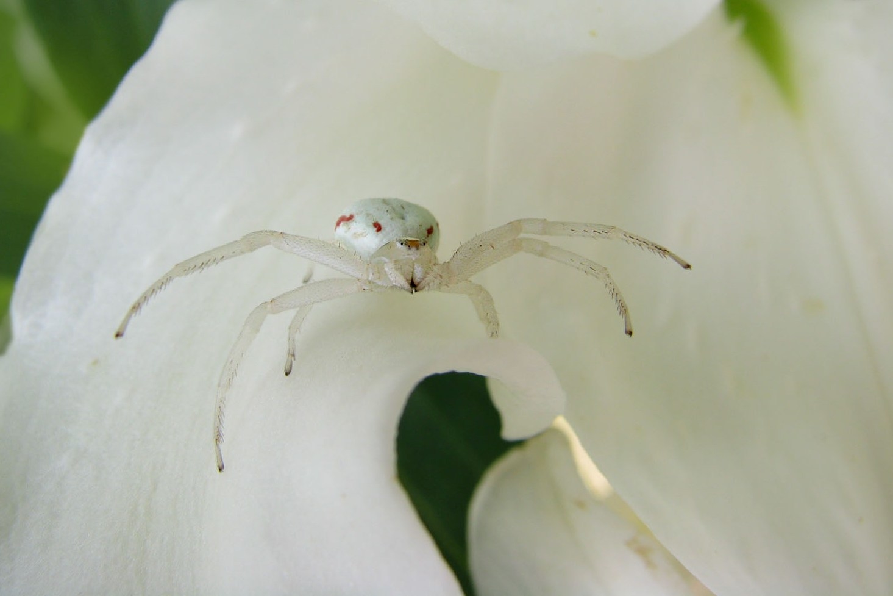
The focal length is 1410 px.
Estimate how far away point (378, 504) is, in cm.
5.1
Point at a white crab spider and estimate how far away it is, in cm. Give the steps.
Position in the image: (392, 265)
Endpoints: (128, 310), (678, 257)
Span in pixels = sqrt((678 - 128)**2 + (310 - 257)**2) = 553 px
Real span ~ 2.5 cm
Distance = focal length * real span / span in pixels = 1410 * 2.5 / 553 = 6.4 cm
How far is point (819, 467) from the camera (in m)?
0.054
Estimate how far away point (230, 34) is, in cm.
5.6
